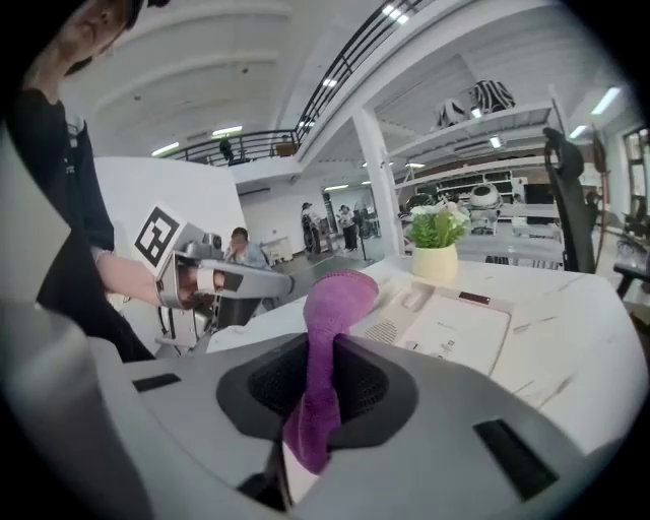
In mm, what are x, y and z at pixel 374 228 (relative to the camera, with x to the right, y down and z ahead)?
(1508, -890, 4363)

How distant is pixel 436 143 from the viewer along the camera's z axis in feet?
4.299

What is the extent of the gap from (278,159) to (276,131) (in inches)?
33.97

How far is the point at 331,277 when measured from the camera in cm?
11.8

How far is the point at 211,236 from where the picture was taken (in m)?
0.174

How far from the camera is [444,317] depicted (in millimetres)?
145

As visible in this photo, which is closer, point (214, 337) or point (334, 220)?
point (214, 337)

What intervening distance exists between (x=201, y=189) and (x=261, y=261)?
1212 millimetres

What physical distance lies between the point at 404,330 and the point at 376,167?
216.7cm

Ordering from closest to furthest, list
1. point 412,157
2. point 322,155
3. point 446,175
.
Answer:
1. point 446,175
2. point 412,157
3. point 322,155

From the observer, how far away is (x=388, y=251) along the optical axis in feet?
6.999

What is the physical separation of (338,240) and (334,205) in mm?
1187

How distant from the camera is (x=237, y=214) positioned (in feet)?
6.409

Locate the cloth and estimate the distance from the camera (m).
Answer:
[340,295], 0.109 m

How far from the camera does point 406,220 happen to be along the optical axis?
1.832 meters

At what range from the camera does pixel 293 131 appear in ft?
11.305

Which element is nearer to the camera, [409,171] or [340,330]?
[340,330]

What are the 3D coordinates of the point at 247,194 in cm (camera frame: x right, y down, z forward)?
(-219.5, -184.2, 399.4)
